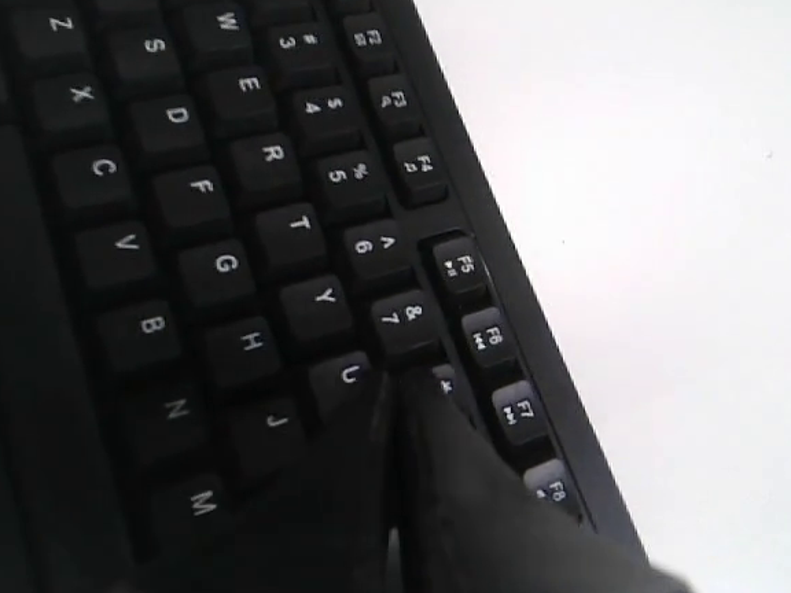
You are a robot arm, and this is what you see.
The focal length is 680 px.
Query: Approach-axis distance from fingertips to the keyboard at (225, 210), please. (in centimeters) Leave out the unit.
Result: 5.3
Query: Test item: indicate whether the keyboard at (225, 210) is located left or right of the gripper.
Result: left
